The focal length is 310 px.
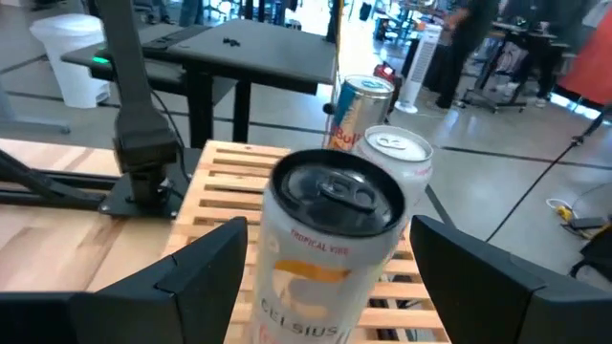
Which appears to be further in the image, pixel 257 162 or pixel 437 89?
pixel 437 89

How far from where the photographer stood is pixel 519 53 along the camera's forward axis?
13.379 ft

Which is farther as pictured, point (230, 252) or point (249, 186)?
point (249, 186)

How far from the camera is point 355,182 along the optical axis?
129 millimetres

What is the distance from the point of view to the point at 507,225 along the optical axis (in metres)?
2.062

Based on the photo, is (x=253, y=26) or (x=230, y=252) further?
(x=253, y=26)

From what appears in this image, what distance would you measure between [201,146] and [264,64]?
34.4 centimetres

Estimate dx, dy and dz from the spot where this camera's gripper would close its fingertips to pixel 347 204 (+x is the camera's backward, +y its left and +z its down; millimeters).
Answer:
(-9, -6, -7)

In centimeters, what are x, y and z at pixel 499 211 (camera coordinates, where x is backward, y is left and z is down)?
(-216.3, -137.8, 27.2)

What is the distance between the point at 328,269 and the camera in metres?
0.113

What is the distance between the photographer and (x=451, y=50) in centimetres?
365.3

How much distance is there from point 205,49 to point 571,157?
3837mm

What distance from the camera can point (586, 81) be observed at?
165.29 inches

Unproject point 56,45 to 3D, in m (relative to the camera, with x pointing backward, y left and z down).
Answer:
(-2.077, 1.664, -0.862)

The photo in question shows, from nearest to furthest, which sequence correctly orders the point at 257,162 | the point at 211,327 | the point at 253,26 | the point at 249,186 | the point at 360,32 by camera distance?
the point at 211,327, the point at 249,186, the point at 257,162, the point at 253,26, the point at 360,32

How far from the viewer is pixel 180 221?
30.5cm

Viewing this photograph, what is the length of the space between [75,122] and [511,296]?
2.711 meters

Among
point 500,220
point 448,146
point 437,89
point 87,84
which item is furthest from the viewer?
point 437,89

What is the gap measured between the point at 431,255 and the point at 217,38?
102.8cm

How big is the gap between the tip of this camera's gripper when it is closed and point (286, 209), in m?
0.017

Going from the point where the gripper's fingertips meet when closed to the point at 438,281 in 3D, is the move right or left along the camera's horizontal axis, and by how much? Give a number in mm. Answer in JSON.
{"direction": "right", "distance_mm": 29}

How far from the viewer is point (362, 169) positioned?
5.36 inches

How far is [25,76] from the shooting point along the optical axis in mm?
2623

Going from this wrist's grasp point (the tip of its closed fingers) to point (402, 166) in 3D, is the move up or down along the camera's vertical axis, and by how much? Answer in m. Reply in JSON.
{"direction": "up", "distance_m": 0.023}

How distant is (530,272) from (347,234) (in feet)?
0.175

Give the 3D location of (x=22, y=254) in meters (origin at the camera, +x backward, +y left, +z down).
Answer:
(-0.427, 0.389, 0.113)

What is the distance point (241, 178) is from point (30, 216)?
372 millimetres
